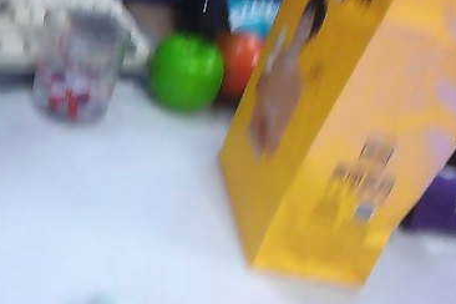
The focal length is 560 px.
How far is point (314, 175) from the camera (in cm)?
38.1
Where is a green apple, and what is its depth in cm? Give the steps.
Pixel: (185, 62)
Endpoints: (186, 34), (186, 110)
Size in pixels = 110 - 34 = 76 px
Physical size ≈ 8.3 cm
Depth = focal length * physical size / size in pixels = 560 * 8.3 / 76 = 61.2 cm
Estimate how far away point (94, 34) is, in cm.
55.9
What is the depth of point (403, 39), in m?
0.336
